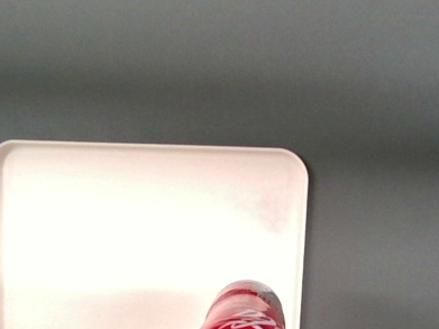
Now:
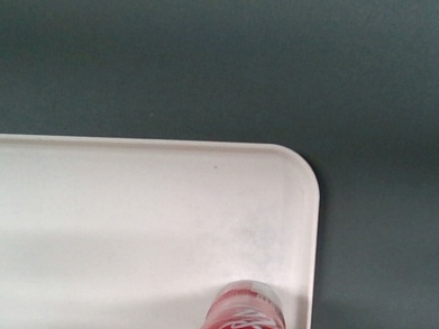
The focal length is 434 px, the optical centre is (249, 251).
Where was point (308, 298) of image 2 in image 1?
[302, 243]
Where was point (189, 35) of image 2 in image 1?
[230, 84]
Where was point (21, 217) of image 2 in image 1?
[126, 193]
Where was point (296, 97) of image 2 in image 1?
[295, 120]
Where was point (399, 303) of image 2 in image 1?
[359, 247]
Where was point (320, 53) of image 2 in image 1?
[309, 94]
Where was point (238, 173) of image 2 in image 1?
[259, 166]
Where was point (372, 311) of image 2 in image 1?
[342, 253]
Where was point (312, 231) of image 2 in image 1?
[304, 201]
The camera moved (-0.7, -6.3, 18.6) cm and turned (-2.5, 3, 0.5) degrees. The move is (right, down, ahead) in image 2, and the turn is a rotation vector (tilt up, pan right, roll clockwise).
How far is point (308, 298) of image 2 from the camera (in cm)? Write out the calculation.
Match in image 1: (302, 243)
Lens distortion: small
With the camera's turn undone = (302, 243) rotated by (2.5, -3, -0.5) degrees = (279, 224)
Parallax in y = 224 − 298 = -74 px
Pixels from centre = 224 − 251 = -27 px
Depth = (focal length × move down − pixels from centre × move ahead) / parallax = (434 × (-6.3) − (-27) × 18.6) / (-74) = (-2734.2 − (-502.2)) / (-74) = -2232 / (-74) = 30.2 cm
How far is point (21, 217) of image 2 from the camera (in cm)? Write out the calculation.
Match in image 1: (126, 193)
Lens distortion: small
With the camera's turn undone = (126, 193) rotated by (2.5, -3, -0.5) degrees = (100, 174)
Parallax in x = 100 − 21 = 79 px
Pixels from centre = 100 − 249 = -149 px
Depth = (focal length × move right − pixels from centre × move ahead) / parallax = (434 × (-0.7) − (-149) × 18.6) / 79 = (-303.8 − (-2771.4)) / 79 = 2467.6 / 79 = 31.2 cm
